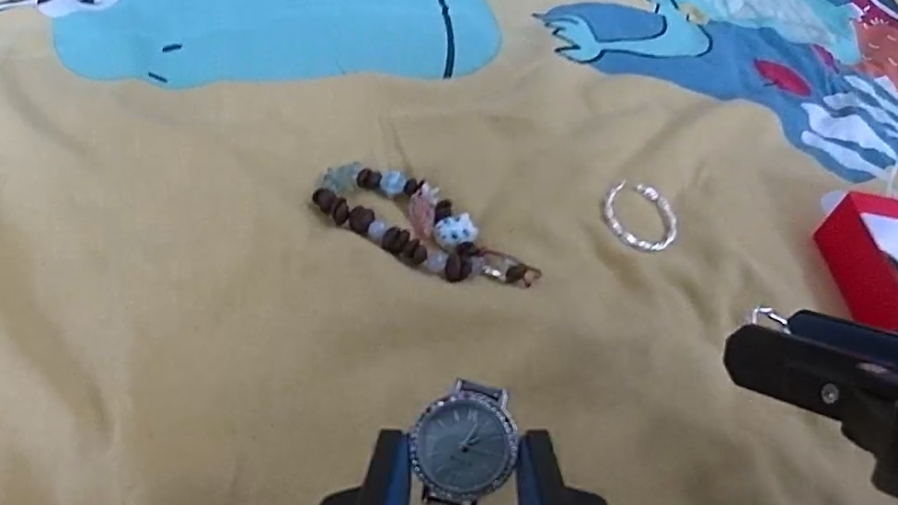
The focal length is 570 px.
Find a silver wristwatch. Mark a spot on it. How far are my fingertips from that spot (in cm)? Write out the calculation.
Where the fingertips would meet: pixel (464, 446), depth: about 13.1 cm
Silver wristwatch: pixel (465, 450), depth: about 11.4 cm
Ahead = object depth - fingertip depth = 11.4 - 13.1 = -1.7 cm
Right of the fingertips: about 0.0 cm
Down from the fingertips: about -0.4 cm
Total distance = sqrt(ahead^2 + right^2 + down^2) = sqrt((-1.7)^2 + 0.0^2 + (-0.4)^2) = 1.7 cm
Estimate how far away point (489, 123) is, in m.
0.285
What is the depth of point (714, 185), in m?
0.294
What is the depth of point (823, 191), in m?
0.319
